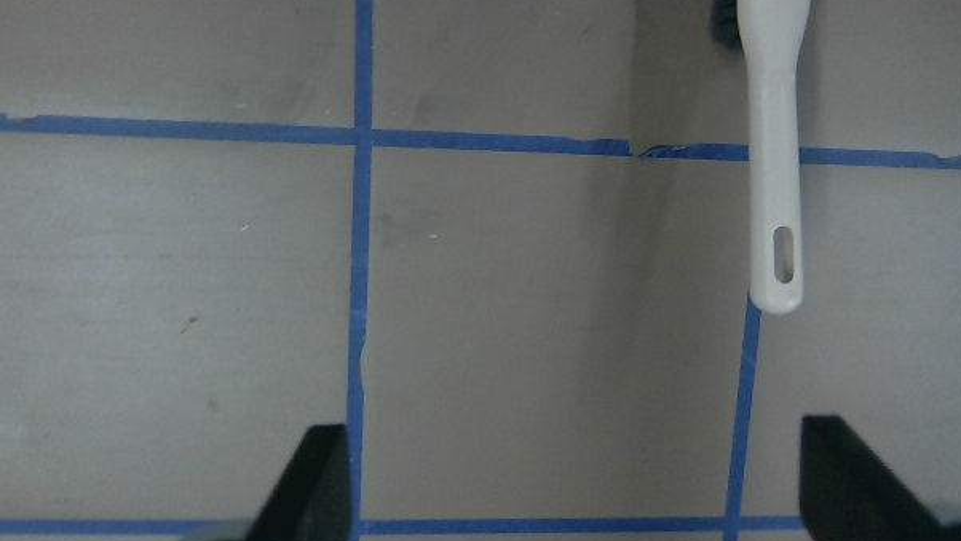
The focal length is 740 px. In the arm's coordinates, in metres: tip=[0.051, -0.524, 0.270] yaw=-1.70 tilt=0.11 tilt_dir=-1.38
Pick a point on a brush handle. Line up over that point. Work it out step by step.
Brush handle: pixel (775, 208)
Spot straight below the gripper: (492, 237)
Error right in the image: about 0.133 m
Error up in the image: about 0.023 m
Image right, in the arm's axes = (cos(yaw), sin(yaw)) = (cos(-1.70), sin(-1.70)) = (-0.129, -0.992)
Image up, in the arm's axes = (-sin(yaw), cos(yaw)) = (0.992, -0.129)
Move = error right * image right + error up * image up = 0.133 * (-0.129, -0.992) + 0.023 * (0.992, -0.129) = (0.006, -0.135) m
New position = tip + move = (0.051, -0.524) + (0.006, -0.135) = (0.057, -0.659) m
Length of the move = sqrt(0.006^2 + (-0.135)^2) = 0.135 m
Already lined up (within 0.02 m)? 0.135 >= 0.02, so no
